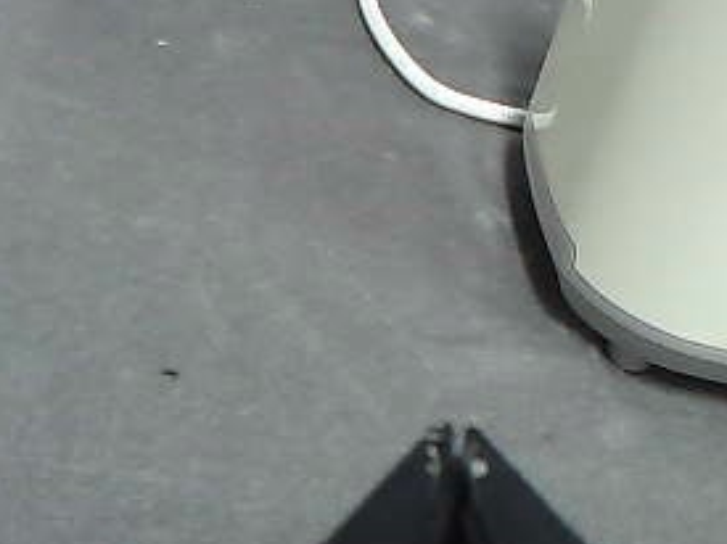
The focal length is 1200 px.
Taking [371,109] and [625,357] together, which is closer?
[625,357]

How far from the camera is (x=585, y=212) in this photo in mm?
343

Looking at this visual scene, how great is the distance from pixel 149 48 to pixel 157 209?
0.101 metres

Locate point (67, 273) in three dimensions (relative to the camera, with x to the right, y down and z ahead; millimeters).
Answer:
(-80, 0, 333)

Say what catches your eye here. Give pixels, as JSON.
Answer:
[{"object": "white power cord", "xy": [405, 67]}]

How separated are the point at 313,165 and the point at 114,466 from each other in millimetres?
153

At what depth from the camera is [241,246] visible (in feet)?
1.185

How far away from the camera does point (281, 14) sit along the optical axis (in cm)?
49.5

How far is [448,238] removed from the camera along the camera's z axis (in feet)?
1.275

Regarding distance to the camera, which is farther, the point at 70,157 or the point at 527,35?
the point at 527,35

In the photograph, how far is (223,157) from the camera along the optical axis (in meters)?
0.398

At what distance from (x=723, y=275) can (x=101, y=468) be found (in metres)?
0.166

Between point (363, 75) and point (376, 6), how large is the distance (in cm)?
5.5

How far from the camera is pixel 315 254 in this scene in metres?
0.366

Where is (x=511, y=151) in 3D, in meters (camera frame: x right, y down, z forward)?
(0.056, -0.045, 0.446)

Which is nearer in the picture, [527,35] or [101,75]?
[101,75]

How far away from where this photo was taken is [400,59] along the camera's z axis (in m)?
0.477

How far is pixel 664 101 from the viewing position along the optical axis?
1.014ft
